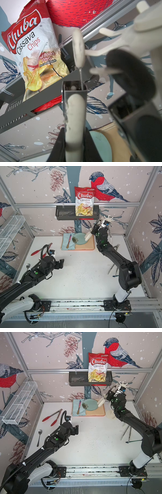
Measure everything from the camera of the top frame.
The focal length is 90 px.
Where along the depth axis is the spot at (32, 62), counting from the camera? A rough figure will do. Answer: 232 mm
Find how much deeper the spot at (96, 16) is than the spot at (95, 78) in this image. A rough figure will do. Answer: 40 mm
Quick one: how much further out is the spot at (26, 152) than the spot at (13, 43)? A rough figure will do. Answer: 368 mm
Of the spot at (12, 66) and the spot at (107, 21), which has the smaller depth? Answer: The spot at (107, 21)
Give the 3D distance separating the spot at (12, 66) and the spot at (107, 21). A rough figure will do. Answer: 390 mm
